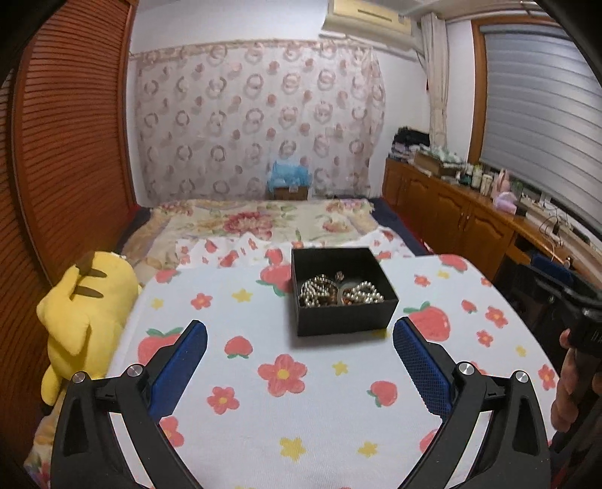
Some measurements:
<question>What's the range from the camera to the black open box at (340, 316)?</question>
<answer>Roughly 27.1 centimeters</answer>
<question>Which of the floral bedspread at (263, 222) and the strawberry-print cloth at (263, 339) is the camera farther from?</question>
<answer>The floral bedspread</answer>
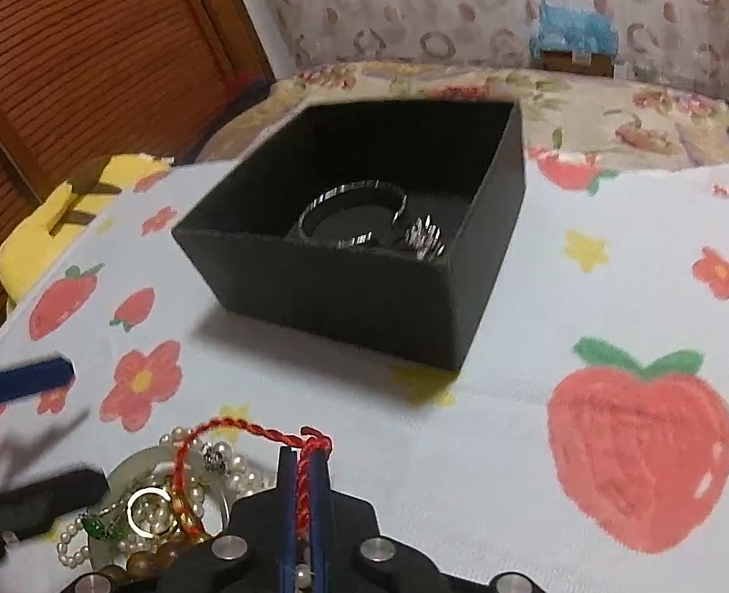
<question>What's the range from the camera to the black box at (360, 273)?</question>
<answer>Roughly 14.4 centimeters</answer>
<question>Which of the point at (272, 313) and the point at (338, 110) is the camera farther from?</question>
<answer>The point at (338, 110)</answer>
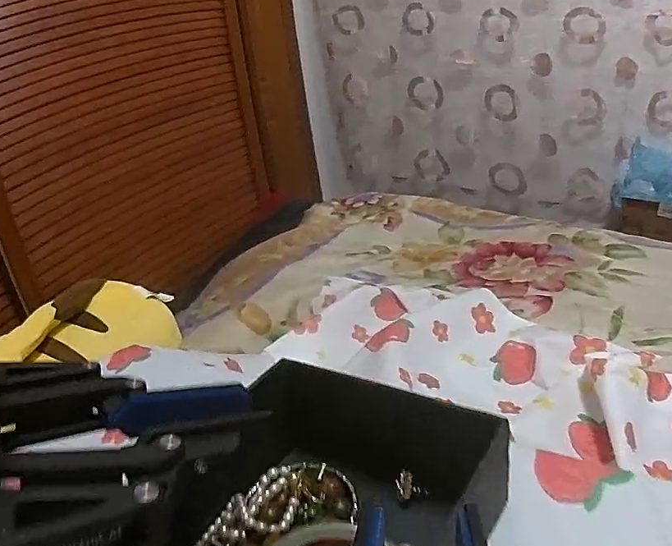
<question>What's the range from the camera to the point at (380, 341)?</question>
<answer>Roughly 70.2 centimeters</answer>
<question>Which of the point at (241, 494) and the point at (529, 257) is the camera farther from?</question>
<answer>The point at (529, 257)</answer>
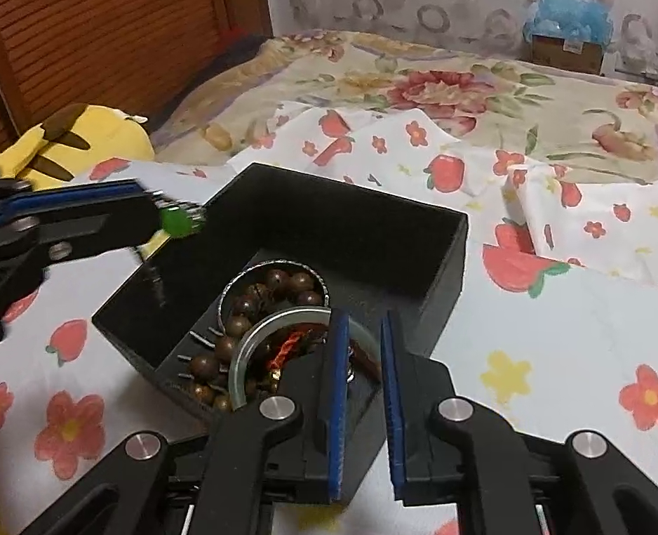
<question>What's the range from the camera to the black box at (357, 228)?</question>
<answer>Roughly 22.2 centimeters</answer>
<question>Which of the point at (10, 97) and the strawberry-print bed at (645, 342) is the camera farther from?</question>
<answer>The point at (10, 97)</answer>
